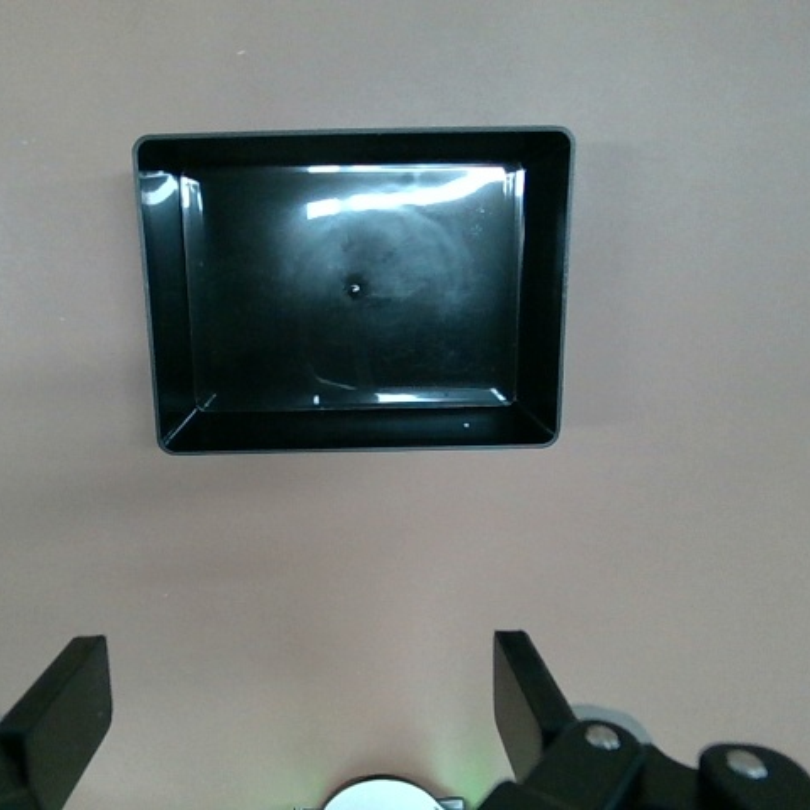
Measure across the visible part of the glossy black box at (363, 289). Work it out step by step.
Real size ~ 32.9 cm
Endpoints: (147, 295), (564, 285)
Size in the image = sqrt((564 - 147)**2 + (295 - 285)**2) = 417 px
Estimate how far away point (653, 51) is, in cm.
54.4
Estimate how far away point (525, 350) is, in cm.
58.5
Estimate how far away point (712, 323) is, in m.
0.594
